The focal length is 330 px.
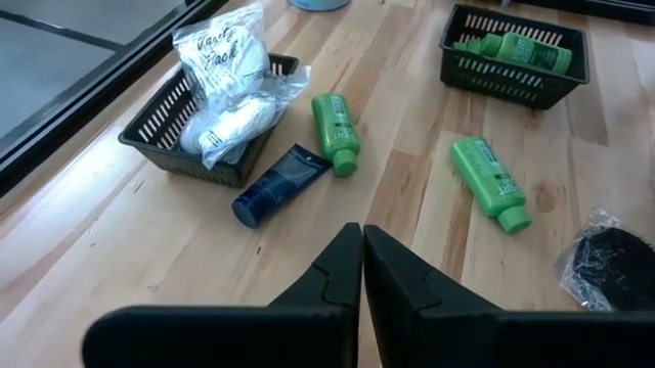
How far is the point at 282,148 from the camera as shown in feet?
1.152

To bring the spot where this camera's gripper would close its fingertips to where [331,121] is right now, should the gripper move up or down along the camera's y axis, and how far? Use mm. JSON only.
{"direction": "up", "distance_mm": 86}

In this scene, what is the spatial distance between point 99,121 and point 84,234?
14.7 centimetres

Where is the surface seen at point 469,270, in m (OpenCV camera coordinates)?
(0.116, 0.070, 0.275)

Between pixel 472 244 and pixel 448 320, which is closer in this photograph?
pixel 448 320

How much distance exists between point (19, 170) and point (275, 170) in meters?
0.248

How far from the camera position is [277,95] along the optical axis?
0.290 meters

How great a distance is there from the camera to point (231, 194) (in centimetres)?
31.5

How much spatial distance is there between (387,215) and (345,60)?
0.792ft

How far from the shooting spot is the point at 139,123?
29.7 centimetres

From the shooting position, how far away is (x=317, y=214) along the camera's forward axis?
1.001ft

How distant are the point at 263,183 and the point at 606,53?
52.0 cm

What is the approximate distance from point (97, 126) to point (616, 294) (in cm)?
51.4

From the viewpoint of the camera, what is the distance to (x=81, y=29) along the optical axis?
83.18 inches

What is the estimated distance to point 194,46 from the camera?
12.98 inches

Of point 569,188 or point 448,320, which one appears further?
point 569,188

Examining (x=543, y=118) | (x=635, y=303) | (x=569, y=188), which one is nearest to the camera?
(x=635, y=303)

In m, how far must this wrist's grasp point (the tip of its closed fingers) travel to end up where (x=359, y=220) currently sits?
0.193

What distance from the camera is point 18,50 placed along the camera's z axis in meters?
1.958

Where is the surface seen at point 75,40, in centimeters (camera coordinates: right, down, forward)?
(-158.0, -91.1, 203.4)

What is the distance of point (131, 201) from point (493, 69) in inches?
15.88

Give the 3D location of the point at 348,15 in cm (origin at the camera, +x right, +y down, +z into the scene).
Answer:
(2.9, -26.7, 51.3)

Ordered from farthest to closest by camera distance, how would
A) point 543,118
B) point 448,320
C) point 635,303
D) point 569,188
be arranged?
point 543,118 → point 569,188 → point 635,303 → point 448,320

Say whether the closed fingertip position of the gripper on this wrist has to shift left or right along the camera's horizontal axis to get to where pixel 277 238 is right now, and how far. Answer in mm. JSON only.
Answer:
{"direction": "left", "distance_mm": 55}

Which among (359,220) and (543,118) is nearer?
(359,220)

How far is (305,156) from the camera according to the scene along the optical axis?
0.336 m

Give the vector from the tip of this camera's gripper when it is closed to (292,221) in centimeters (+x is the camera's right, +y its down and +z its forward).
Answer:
(-4.4, 1.2, 19.1)
